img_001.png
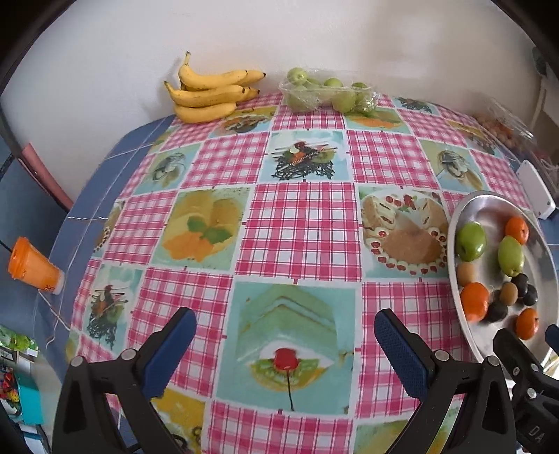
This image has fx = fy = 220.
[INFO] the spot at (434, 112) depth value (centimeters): 32.1
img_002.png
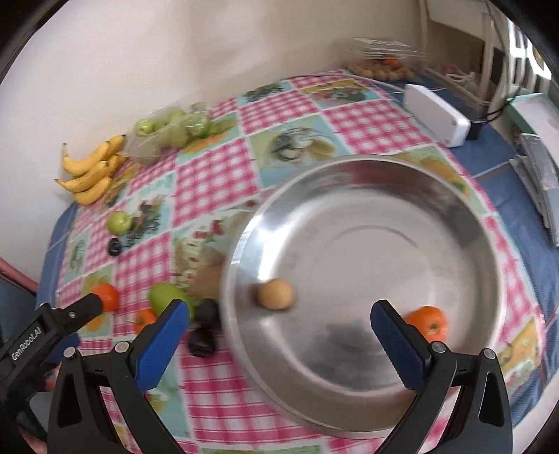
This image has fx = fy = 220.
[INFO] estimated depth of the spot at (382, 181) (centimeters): 18.9
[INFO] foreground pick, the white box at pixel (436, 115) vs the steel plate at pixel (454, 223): steel plate
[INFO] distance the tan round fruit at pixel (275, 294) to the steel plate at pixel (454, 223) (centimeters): 17.7
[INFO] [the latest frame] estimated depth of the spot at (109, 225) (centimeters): 26.1
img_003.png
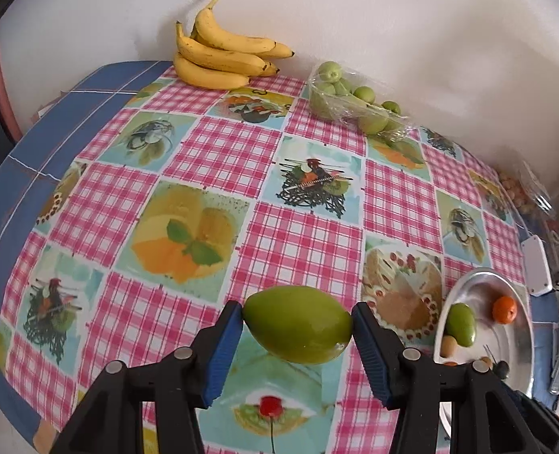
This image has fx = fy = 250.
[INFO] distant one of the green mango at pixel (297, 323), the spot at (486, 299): spot at (486, 299)
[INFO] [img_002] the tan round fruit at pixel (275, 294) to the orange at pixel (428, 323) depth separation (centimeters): 4.9
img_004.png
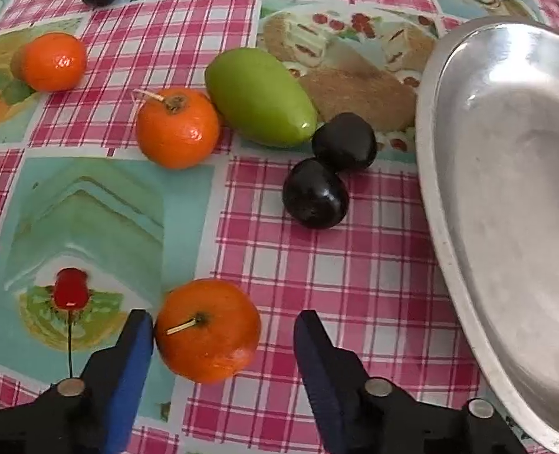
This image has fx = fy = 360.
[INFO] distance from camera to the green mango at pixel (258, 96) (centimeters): 14.1
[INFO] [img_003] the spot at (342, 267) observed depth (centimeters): 24.3
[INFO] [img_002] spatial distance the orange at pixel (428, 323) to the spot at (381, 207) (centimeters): 11.8
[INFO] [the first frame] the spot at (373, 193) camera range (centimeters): 23.2
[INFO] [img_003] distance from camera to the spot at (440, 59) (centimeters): 31.6
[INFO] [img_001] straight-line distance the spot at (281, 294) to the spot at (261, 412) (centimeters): 11.0
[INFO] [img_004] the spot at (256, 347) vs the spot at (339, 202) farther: spot at (339, 202)
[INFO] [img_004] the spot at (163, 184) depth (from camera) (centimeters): 16.1
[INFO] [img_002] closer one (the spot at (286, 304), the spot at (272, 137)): spot at (286, 304)
